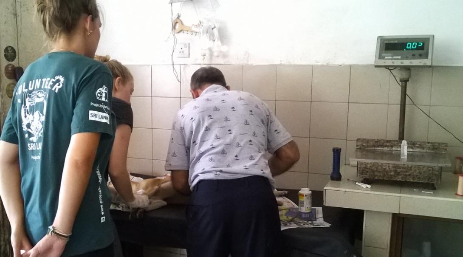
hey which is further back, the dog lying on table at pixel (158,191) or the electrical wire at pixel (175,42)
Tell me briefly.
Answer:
I think the electrical wire.
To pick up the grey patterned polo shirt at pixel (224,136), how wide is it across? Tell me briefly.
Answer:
Maybe 0.53 m.
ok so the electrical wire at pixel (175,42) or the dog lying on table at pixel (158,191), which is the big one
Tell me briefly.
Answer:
The dog lying on table, in real size.
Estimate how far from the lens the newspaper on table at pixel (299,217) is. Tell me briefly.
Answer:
I'd say 2.88 m.
